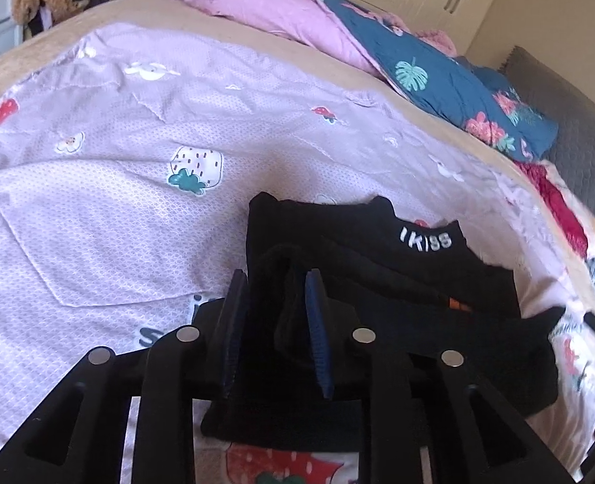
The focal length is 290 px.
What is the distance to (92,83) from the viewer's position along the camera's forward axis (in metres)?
0.293

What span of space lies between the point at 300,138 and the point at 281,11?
72.5 cm

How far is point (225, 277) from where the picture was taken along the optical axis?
0.230 m

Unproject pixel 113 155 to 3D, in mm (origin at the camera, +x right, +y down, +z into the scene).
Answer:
(-182, -82, 241)

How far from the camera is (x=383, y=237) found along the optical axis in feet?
1.057

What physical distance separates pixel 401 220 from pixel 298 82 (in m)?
0.327

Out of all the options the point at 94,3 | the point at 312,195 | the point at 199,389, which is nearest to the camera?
the point at 199,389

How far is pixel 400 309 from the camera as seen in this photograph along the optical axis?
8.67 inches

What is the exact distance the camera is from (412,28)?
1.983m

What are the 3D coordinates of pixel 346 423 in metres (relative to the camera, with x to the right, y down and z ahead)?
(0.031, 0.108, 0.149)

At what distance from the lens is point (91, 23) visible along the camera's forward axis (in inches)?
17.23

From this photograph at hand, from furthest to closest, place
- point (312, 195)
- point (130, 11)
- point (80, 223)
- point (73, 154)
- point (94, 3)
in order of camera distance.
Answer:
1. point (94, 3)
2. point (130, 11)
3. point (312, 195)
4. point (73, 154)
5. point (80, 223)

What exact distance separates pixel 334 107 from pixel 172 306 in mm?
453

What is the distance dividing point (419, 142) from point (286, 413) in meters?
0.573

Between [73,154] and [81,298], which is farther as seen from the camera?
[73,154]

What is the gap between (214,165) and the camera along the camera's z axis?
0.941 ft

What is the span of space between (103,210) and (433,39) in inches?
59.14

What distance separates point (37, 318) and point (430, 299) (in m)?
0.344

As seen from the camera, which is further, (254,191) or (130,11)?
(130,11)

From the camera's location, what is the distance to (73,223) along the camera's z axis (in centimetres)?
18.9

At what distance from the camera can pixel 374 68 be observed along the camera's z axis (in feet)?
2.768

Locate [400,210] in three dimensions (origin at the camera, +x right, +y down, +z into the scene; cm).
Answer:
(13.9, -4.0, 38.0)
